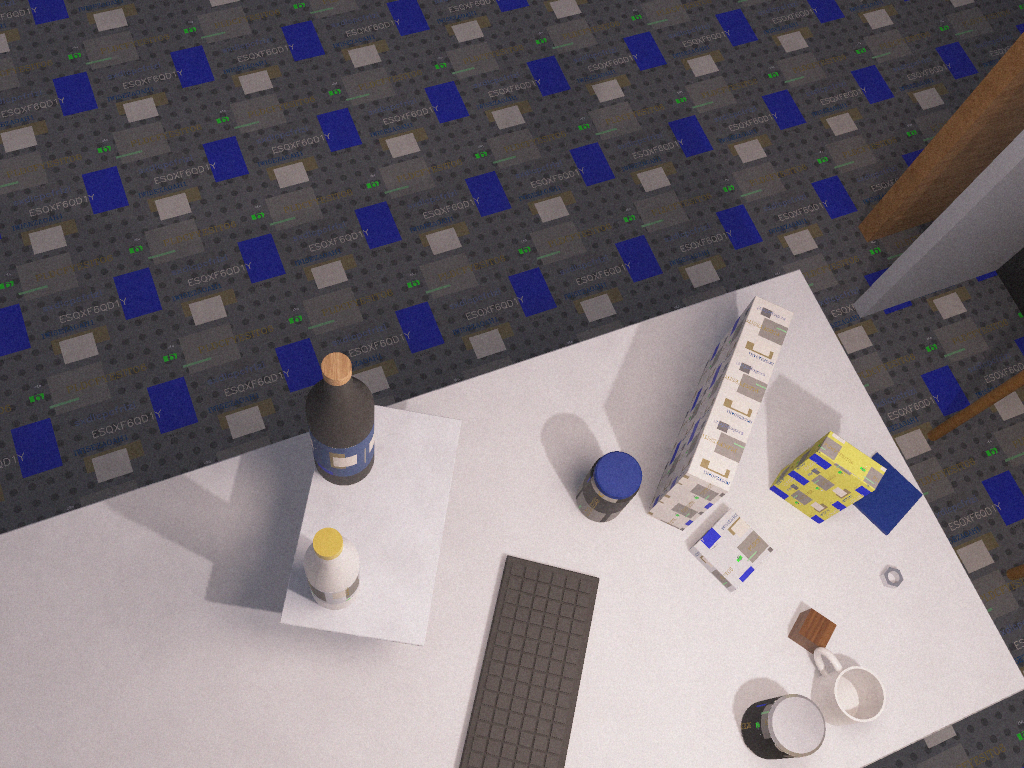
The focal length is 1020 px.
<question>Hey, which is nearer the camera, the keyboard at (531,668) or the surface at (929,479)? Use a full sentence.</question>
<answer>Out of the keyboard at (531,668) and the surface at (929,479), closest to the camera is the keyboard at (531,668).</answer>
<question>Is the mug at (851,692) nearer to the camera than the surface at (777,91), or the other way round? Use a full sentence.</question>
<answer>Checking the surface at (777,91) against the mug at (851,692), the one with less depth is the mug at (851,692).</answer>
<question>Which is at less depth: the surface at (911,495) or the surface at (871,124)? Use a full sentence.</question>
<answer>Checking the surface at (911,495) against the surface at (871,124), the one with less depth is the surface at (911,495).</answer>
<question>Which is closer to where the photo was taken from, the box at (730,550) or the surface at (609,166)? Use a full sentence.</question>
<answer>When the box at (730,550) and the surface at (609,166) are compared by distance to the camera, the closer is the box at (730,550).</answer>
